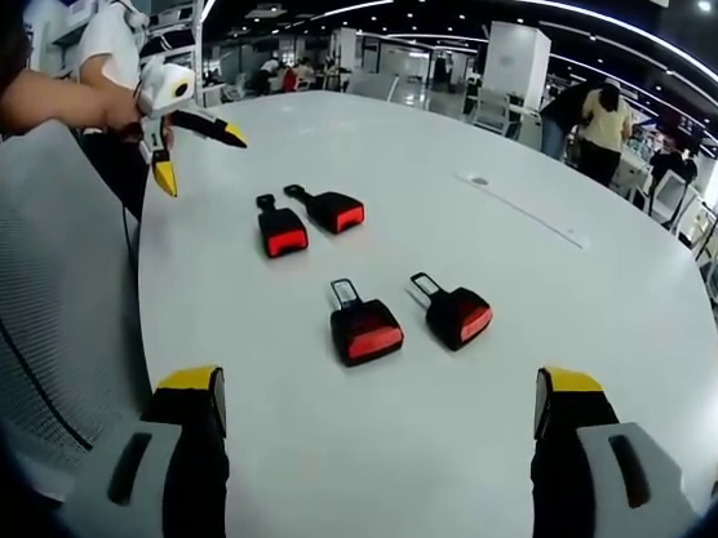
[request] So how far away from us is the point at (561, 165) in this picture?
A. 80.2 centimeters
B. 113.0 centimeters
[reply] A
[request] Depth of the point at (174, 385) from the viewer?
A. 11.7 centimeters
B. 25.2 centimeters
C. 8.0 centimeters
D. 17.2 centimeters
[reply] C
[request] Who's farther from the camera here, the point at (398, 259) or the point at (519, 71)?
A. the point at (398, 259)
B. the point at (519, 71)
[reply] B
